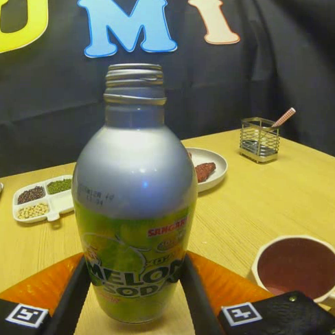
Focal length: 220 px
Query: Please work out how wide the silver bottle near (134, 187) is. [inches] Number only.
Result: 2.2
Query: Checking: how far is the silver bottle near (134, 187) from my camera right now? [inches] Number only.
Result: 3.3
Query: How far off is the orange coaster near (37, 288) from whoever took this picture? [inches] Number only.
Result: 3.6
